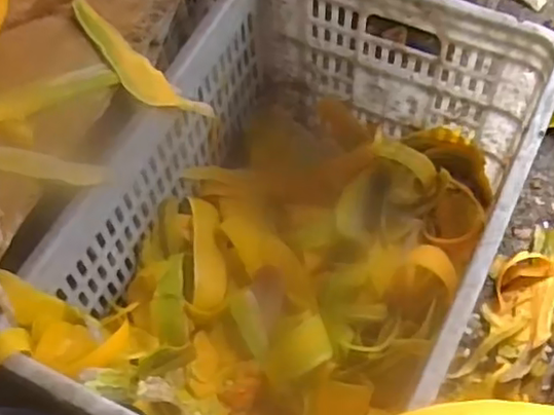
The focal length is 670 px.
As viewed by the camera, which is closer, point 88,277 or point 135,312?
point 88,277

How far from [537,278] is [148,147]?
0.522 metres

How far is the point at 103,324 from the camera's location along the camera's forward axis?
2.285 ft

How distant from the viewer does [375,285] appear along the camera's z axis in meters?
0.741

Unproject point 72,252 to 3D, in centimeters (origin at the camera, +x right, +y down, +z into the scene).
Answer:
(-19.2, 4.3, 63.5)

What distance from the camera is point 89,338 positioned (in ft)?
2.095

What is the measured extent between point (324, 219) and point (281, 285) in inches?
3.92

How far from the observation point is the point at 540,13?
112.6 cm

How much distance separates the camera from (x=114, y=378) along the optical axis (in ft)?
2.030

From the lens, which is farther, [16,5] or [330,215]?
[330,215]

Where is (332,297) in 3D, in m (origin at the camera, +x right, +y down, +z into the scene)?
(0.062, 0.101, 0.742)

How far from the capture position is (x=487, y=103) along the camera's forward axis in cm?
80.2

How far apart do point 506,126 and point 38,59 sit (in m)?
0.530

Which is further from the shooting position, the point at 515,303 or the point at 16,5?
the point at 515,303

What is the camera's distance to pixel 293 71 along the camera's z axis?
3.112ft

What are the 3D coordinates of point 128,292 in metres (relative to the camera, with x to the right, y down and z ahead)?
(-0.168, 0.097, 0.760)

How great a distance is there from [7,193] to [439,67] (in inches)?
19.81

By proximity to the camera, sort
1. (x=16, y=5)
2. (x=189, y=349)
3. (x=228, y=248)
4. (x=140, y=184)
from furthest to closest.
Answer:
(x=228, y=248), (x=140, y=184), (x=16, y=5), (x=189, y=349)

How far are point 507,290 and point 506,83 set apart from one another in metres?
0.270

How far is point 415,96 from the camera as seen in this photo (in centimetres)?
85.3

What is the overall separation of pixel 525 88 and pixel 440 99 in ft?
0.355

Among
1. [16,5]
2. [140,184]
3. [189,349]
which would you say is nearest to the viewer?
[189,349]

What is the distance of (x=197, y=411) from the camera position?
71.5 cm
